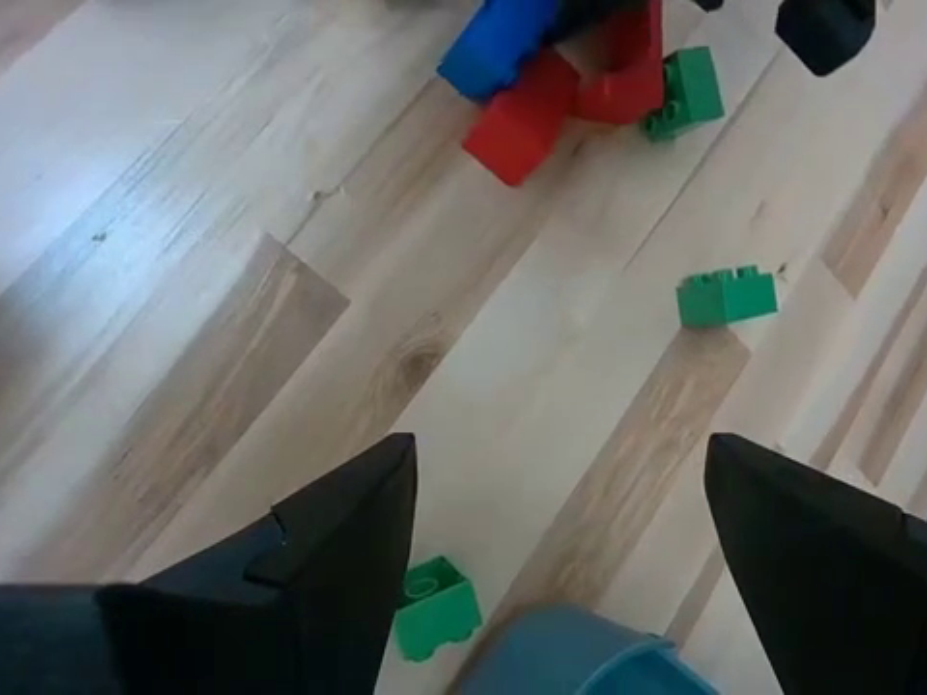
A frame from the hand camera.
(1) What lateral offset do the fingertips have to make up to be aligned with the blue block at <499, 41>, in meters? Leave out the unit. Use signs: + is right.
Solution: -0.010
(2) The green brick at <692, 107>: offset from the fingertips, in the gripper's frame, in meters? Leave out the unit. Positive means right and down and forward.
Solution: (0.074, -0.064, 0.197)
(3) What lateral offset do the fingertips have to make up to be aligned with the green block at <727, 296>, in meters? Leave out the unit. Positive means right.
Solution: 0.093
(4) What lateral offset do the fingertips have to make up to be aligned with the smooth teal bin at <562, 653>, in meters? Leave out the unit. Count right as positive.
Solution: 0.013
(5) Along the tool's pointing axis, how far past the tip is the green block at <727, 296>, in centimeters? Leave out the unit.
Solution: 17.9
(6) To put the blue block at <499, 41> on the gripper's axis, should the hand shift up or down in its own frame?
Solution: up
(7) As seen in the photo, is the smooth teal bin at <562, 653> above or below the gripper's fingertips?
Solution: below
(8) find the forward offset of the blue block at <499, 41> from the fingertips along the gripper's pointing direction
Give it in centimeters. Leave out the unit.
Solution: 15.9
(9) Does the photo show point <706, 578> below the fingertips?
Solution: yes
